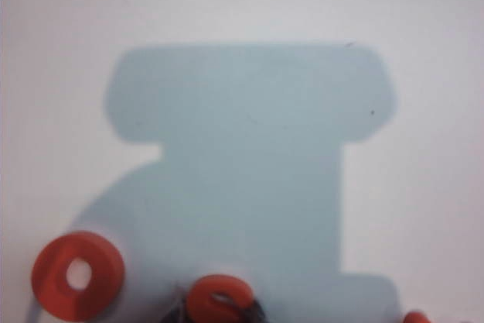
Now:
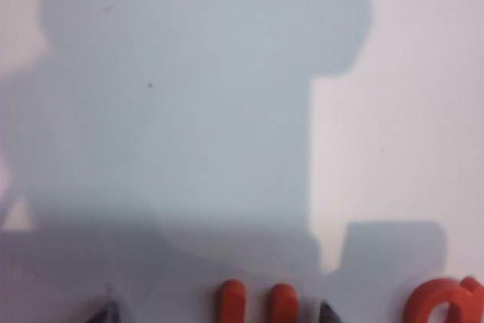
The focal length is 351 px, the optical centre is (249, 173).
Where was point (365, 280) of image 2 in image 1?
out of view
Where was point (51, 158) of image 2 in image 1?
[273, 142]
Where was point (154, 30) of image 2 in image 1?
[399, 35]
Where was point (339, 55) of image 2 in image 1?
out of view
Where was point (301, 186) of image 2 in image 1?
out of view
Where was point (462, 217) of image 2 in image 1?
out of view
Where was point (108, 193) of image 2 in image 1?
[319, 186]
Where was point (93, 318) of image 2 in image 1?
on the gripper
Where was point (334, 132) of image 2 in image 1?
out of view
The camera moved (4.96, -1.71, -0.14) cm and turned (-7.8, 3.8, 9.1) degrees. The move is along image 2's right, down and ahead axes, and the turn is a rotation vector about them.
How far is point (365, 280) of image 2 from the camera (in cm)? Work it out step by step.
Same point in image 1: out of view, so can't triangulate
Depth ≈ 10.4 cm
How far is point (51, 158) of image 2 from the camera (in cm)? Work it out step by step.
Same point in image 1: (273, 142)
Lens distortion: small
Corrected for the turn = (273, 142) rotated by (7.8, -3.8, -9.1) degrees = (241, 92)
Shift in x = 241 − 51 = 190 px
Pixels from centre = 241 − 249 = -8 px
Depth = (focal length × move right − pixels from centre × move ahead) ÷ shift = (351 × 4.96 − (-8) × (-0.14)) ÷ 190 = (1740.96 − 1.12) ÷ 190 = 1739.84 ÷ 190 = 9.2 cm
